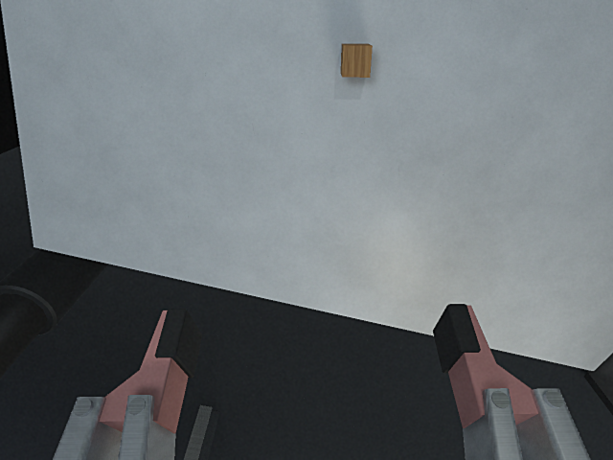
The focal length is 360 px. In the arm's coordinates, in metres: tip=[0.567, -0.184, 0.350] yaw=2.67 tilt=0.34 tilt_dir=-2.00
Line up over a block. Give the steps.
Block: at (355, 60)
Where the gripper would land: (317, 124)
Gap right in the image ≈ 0.035 m
Gap up in the image ≈ 0.062 m
Image right, in the arm's axes = (cos(yaw), sin(yaw)) = (cos(2.67), sin(2.67)) = (-0.891, 0.454)
Image up, in the arm's axes = (-sin(yaw), cos(yaw)) = (-0.454, -0.891)
Move = gap right · image right + gap up · image up = 0.035 · (-0.891, 0.454) + 0.062 · (-0.454, -0.891) = (-0.059, -0.039) m
Target = tip + move = (0.567, -0.184) + (-0.059, -0.039) = (0.508, -0.223) m
Distance to move = √((-0.059)² + (-0.039)²) = 0.071 m
Already lined up (within 0.02 m)? 0.071 ≥ 0.02, so no
